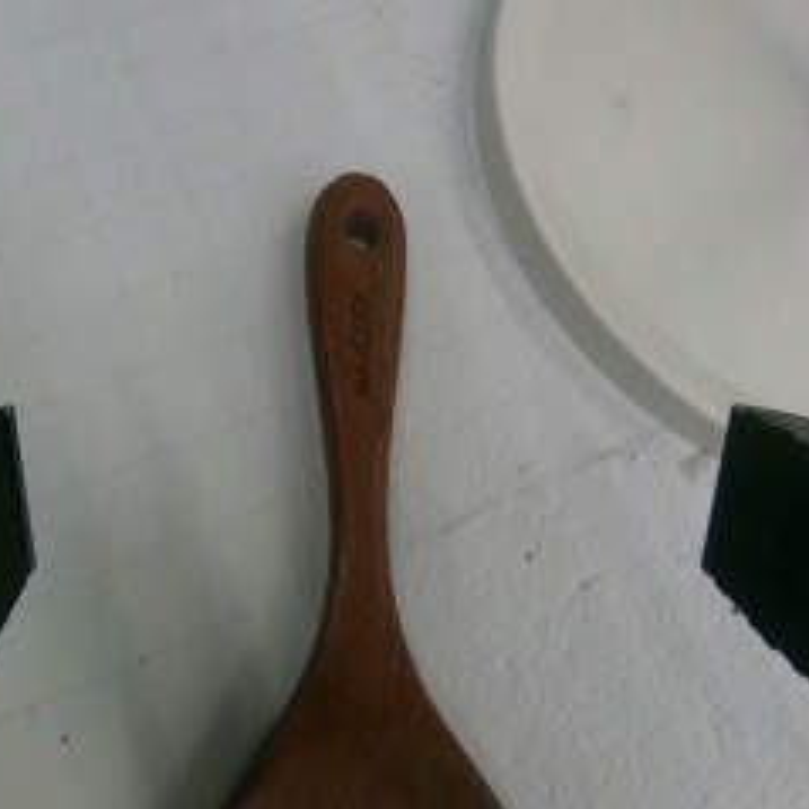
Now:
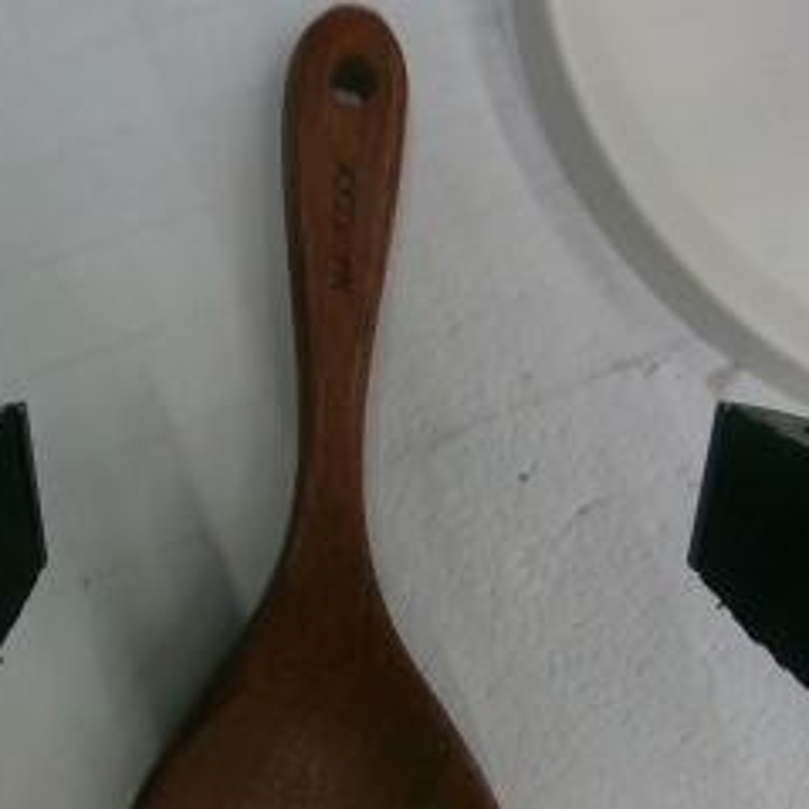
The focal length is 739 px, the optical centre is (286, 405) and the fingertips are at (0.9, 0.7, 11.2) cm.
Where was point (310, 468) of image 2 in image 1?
[343, 547]
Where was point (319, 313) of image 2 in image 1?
[344, 414]
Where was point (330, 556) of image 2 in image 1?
[365, 625]
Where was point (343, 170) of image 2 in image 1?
[358, 299]
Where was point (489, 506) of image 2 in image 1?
[500, 582]
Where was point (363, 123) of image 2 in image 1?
[372, 262]
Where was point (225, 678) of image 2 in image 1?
[272, 742]
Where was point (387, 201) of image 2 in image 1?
[395, 323]
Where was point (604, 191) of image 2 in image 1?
[573, 310]
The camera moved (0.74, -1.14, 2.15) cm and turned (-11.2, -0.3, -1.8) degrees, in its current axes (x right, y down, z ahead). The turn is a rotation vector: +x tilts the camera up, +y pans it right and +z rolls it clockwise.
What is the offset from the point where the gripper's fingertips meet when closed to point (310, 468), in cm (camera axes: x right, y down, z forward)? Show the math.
Same point in image 1: (343, 547)
Lens distortion: small
With the camera's turn undone = (343, 547) rotated by (11.2, 0.3, 1.8) degrees = (344, 403)
Shift in y = 403 - 468 = -65 px
Pixels from centre = 403 - 405 = -2 px
Depth = (focal length * move down - pixels from centre * move ahead) / shift = (739 * (-1.14) - (-2) * 2.15) / (-65) = (-842.46 - (-4.3)) / (-65) = -838.16 / (-65) = 12.9 cm
Right of the camera = (x - centre x) * depth / focal length = (310 - 286) * 12.9 / 739 = 0.4 cm
Down from the camera = (y - centre y) * depth / focal length = (468 - 405) * 12.9 / 739 = 1.1 cm
From the fingertips = (right, down, depth) - fingertips = (0.4, 1.1, 12.9) - (0.9, 0.7, 11.2) = (-0.5, 0.4, 1.7) cm
Would the fingertips close on that exact spot? maybe
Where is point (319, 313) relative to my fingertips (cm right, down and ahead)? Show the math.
Same point in image 1: (344, 414)
Lens distortion: small
With the camera's turn undone = (344, 414) rotated by (11.2, 0.3, 1.8) degrees = (351, 270)
Shift in y = 270 - 313 = -43 px
Pixels from centre = 270 - 405 = -135 px
Depth = (focal length * move down - pixels from centre * move ahead) / shift = (739 * (-1.14) - (-135) * 2.15) / (-43) = (-842.46 - (-290.25)) / (-43) = -552.21 / (-43) = 12.8 cm
Right of the camera = (x - centre x) * depth / focal length = (319 - 286) * 12.8 / 739 = 0.6 cm
Down from the camera = (y - centre y) * depth / focal length = (313 - 405) * 12.8 / 739 = -1.6 cm
From the fingertips = (right, down, depth) - fingertips = (0.6, -1.6, 12.8) - (0.9, 0.7, 11.2) = (-0.3, -2.3, 1.6) cm
Would the fingertips close on that exact spot? no
